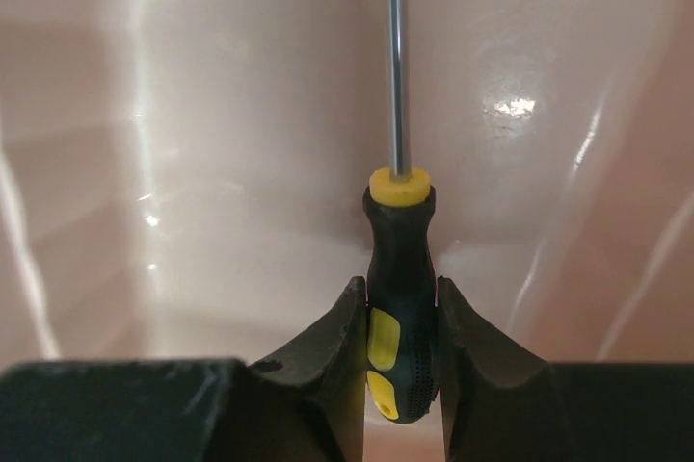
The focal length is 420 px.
Input: my fingertips and the yellow-and-black handle at [400, 250], less than 16 millimetres apart? (yes/no)
Output: No.
